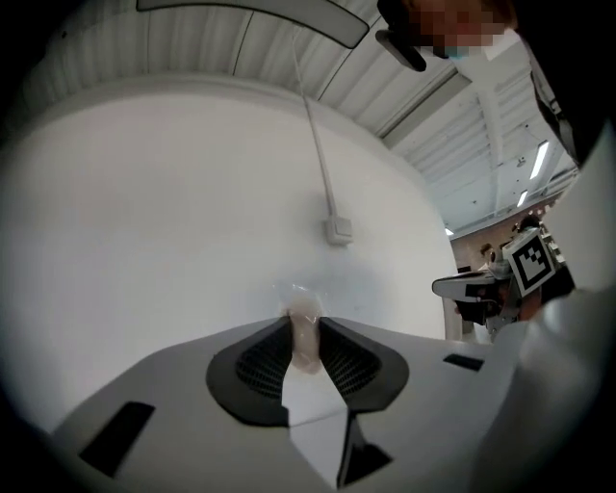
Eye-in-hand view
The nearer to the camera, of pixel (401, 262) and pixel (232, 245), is pixel (232, 245).
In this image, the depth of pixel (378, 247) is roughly 55 cm.
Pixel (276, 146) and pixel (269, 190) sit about 21 cm from each other.
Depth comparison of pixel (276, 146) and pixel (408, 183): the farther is pixel (408, 183).
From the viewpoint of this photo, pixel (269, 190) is 40 cm away.
